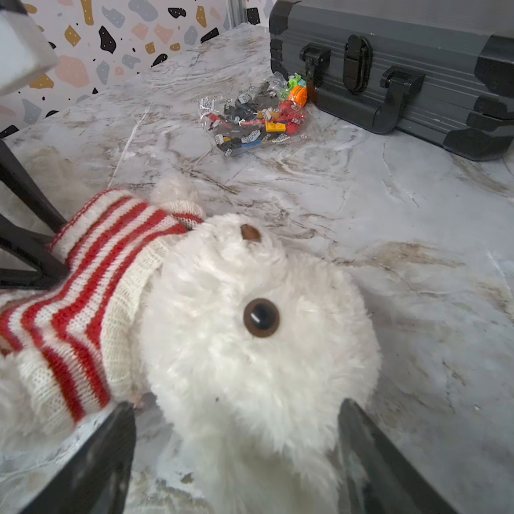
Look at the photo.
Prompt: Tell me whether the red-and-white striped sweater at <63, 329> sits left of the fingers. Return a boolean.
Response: True

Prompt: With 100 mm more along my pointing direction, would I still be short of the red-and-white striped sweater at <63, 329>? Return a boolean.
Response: False

